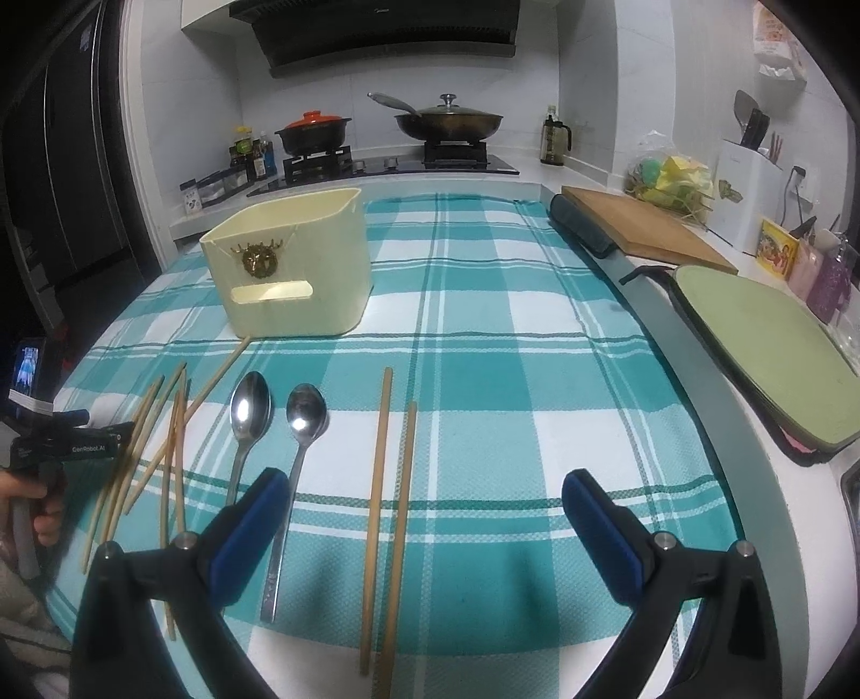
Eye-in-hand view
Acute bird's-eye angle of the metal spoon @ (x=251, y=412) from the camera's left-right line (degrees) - 80°
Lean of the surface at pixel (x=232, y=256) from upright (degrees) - 0°
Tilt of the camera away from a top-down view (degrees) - 50°
